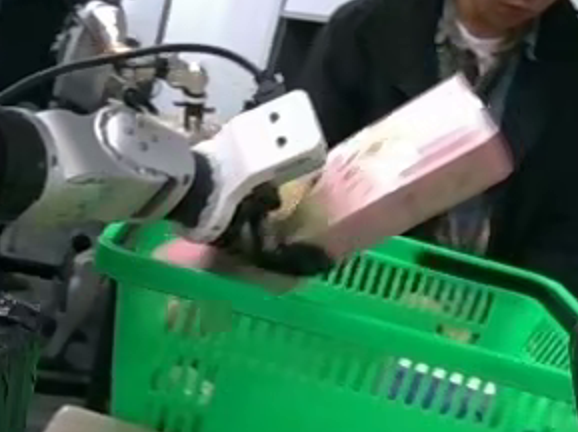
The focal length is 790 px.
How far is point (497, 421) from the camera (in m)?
0.548
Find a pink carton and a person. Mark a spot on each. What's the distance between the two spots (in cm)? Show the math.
Pink carton: pixel (403, 165), depth: about 48.1 cm
Person: pixel (535, 27), depth: about 92.5 cm
Offset in the image plane: about 34.2 cm
Depth offset = 92.5 - 48.1 = 44.4 cm
Straight-line distance = sqrt(offset in the image plane^2 + depth offset^2) = sqrt(34.2^2 + 44.4^2) = 56.0 cm
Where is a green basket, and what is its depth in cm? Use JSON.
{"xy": [391, 371], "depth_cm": 54.2}
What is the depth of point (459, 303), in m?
0.770
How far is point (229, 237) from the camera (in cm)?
53.3
